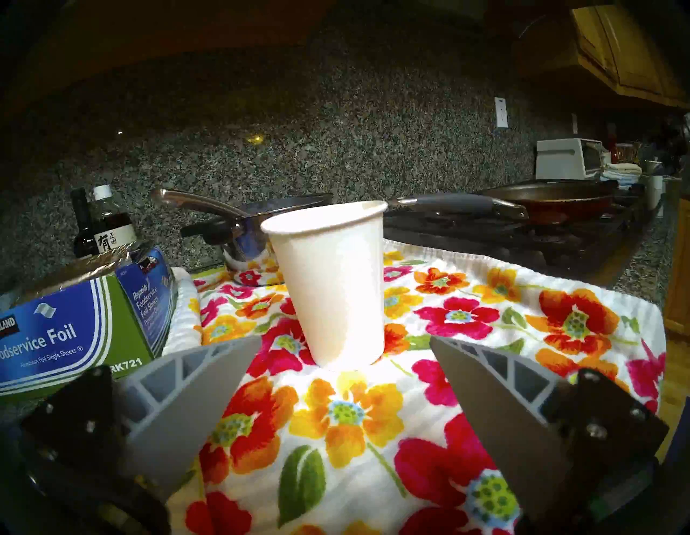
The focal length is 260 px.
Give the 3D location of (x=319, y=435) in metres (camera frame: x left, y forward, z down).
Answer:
(0.014, 0.134, 0.090)

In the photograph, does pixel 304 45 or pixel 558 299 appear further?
pixel 304 45

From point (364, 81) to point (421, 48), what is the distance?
0.248 meters

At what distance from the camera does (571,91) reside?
3.215 ft

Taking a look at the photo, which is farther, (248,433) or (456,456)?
(248,433)

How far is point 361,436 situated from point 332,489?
0.102ft

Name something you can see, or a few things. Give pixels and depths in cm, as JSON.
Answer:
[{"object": "cup", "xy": [332, 284], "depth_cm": 15.1}]

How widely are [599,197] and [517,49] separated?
40.84 inches

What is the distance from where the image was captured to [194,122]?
1.600 ft

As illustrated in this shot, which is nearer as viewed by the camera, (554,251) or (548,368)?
(548,368)

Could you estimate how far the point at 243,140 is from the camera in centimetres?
54.0

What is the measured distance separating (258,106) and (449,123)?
1.936 ft

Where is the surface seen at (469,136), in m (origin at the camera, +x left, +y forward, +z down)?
(-0.427, 0.838, -0.449)

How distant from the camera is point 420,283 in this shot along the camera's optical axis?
299mm

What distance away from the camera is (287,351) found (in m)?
0.206

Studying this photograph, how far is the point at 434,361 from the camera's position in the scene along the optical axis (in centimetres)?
17.7

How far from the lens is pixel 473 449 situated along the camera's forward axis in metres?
0.112

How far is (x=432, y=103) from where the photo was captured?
2.430 feet
